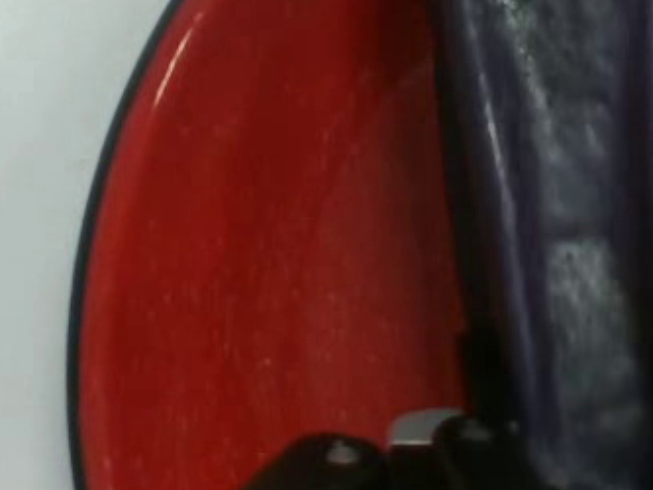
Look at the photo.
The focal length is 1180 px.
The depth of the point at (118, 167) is 22 centimeters.
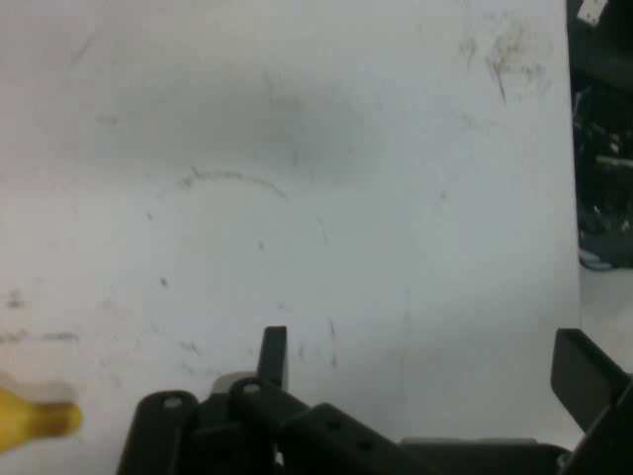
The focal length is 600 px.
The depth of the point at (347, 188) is 34 centimeters.
